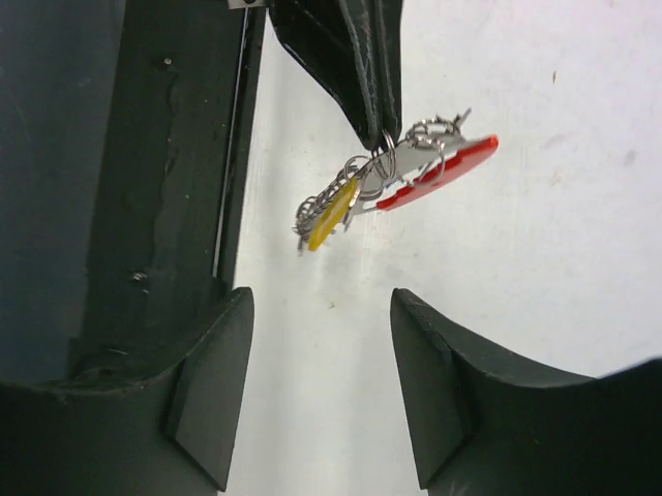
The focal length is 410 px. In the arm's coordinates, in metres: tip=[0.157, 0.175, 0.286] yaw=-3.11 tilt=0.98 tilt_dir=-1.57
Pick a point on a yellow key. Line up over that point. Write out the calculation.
Yellow key: pixel (338, 207)
Going straight down, the gripper lands at: (312, 293)
Gap right in the picture ≈ 0.009 m
Gap up in the picture ≈ 0.042 m
Picture right, in the arm's axes = (cos(yaw), sin(yaw)) = (cos(-3.11), sin(-3.11)) = (-1.000, -0.032)
Picture up, in the arm's axes = (-sin(yaw), cos(yaw)) = (0.032, -1.000)
Move = gap right × picture right + gap up × picture up = 0.009 × (-1.000, -0.032) + 0.042 × (0.032, -1.000) = (-0.008, -0.042) m
New position = tip + move = (0.157, 0.175) + (-0.008, -0.042) = (0.149, 0.133) m
Length of the move = √((-0.008)² + (-0.042)²) = 0.043 m
Already lined up (within 0.02 m)? 0.043 ≥ 0.02, so no
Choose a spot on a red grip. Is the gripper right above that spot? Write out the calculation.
Red grip: pixel (477, 154)
Going straight down, the gripper lands at: (312, 293)
Gap right in the picture ≈ 0.073 m
Gap up in the picture ≈ 0.067 m
Picture right, in the arm's axes = (cos(yaw), sin(yaw)) = (cos(-3.11), sin(-3.11)) = (-1.000, -0.032)
Picture up, in the arm's axes = (-sin(yaw), cos(yaw)) = (0.032, -1.000)
Move = gap right × picture right + gap up × picture up = 0.073 × (-1.000, -0.032) + 0.067 × (0.032, -1.000) = (-0.071, -0.069) m
New position = tip + move = (0.157, 0.175) + (-0.071, -0.069) = (0.086, 0.106) m
Length of the move = √((-0.071)² + (-0.069)²) = 0.099 m
Lined up (within 0.02 m)? 0.099 ≥ 0.02, so no
